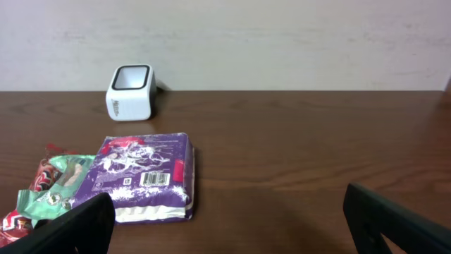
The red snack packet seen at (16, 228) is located 10.6 inches from the end effector's fingertips.
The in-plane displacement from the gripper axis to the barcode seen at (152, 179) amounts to 3.1 inches to the left and 3.5 inches down.
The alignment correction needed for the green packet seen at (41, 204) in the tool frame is 7.9 inches to the left and 4.3 inches down.
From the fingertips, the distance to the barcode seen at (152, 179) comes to 7.1 inches.
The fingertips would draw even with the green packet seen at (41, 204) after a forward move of 4.6 inches.
